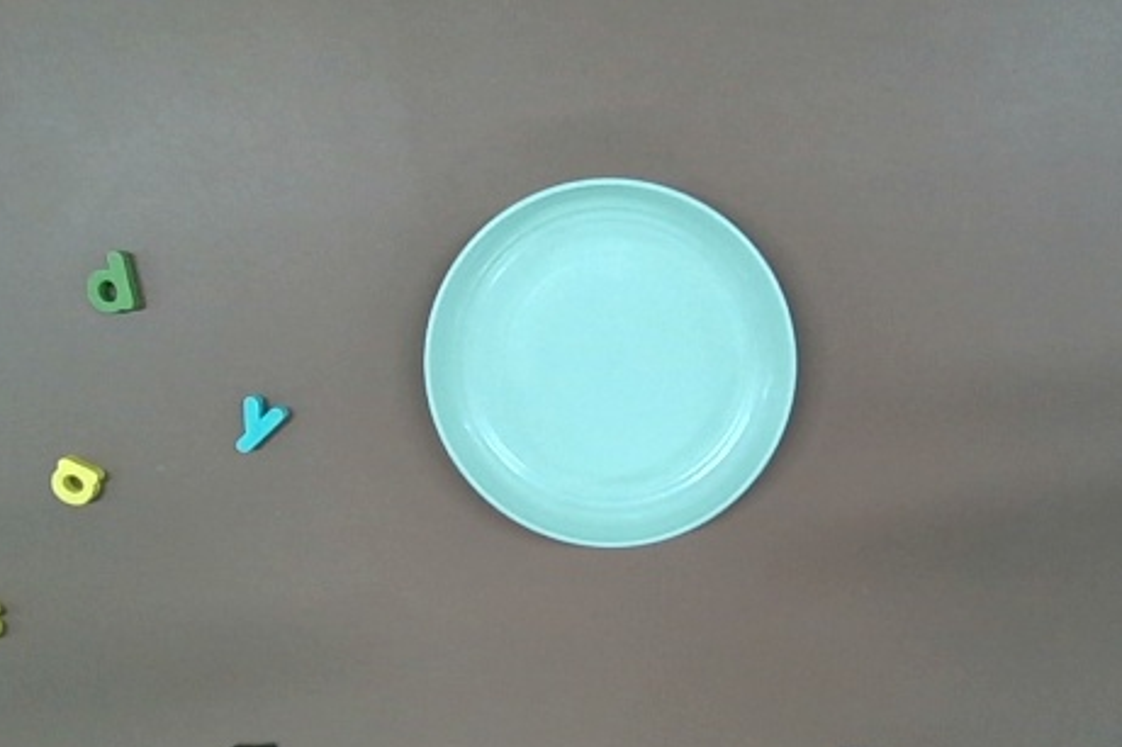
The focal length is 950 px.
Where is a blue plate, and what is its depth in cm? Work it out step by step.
Pixel: (609, 354)
Edge pixels: (480, 232), (741, 494)
Size in the image = √((741 - 480)² + (494 - 232)²) = 370 px
Real size ≈ 19.8 cm
Depth = focal length × real size / size in the image = 950 × 19.8 / 370 = 50.8 cm
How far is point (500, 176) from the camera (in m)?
0.507
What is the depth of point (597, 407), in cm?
53.0
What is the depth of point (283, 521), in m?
0.550
